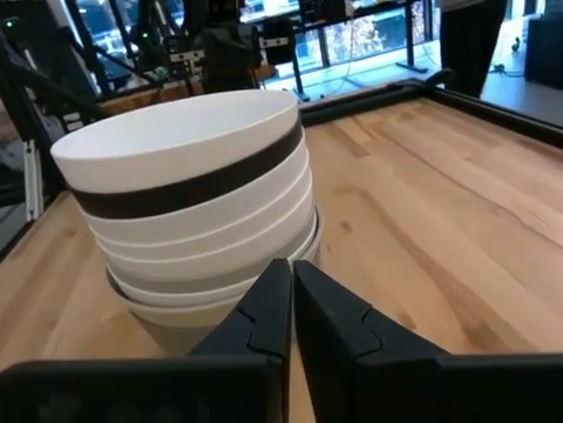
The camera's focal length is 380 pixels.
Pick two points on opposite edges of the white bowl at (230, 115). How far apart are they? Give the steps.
Real size ~ 13.1 cm
Edge pixels: (60, 167), (298, 113)
Size in pixels = sqrt((298 - 60)**2 + (167 - 113)**2) = 244 px
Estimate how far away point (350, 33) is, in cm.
428.9
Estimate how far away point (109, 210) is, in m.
0.20
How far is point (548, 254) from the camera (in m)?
0.30
